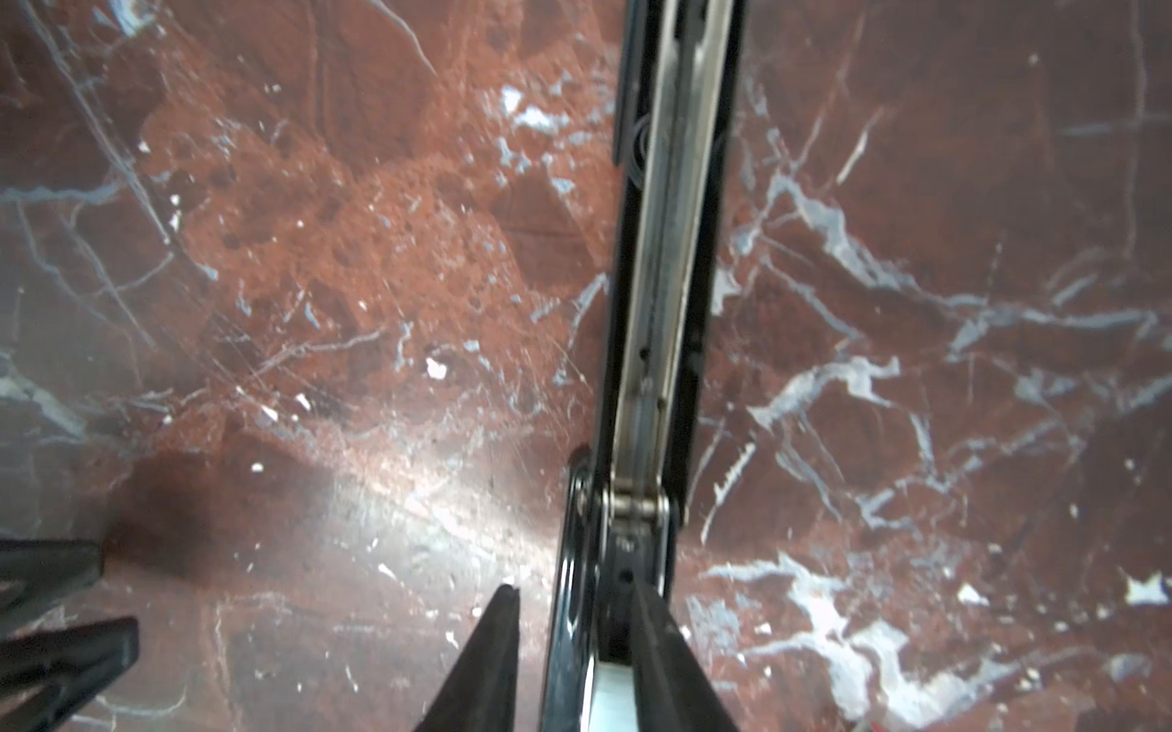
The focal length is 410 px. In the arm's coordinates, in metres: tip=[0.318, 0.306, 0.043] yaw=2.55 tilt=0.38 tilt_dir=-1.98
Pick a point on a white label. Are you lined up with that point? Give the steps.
White label: pixel (608, 690)
Going straight down, the gripper lands at: (573, 545)
Error right in the picture ≈ 0.010 m
Error up in the picture ≈ -0.039 m
Picture right, in the arm's axes = (cos(yaw), sin(yaw)) = (cos(2.55), sin(2.55)) = (-0.830, 0.558)
Picture up, in the arm's axes = (-sin(yaw), cos(yaw)) = (-0.558, -0.830)
Move = error right × picture right + error up × picture up = 0.010 × (-0.830, 0.558) + (-0.039) × (-0.558, -0.830) = (0.013, 0.038) m
Goal = tip + move = (0.318, 0.306) + (0.013, 0.038) = (0.331, 0.344) m
Length of the move = √(0.013² + 0.038²) = 0.040 m
Lined up (within 0.02 m)? 0.040 ≥ 0.02, so no
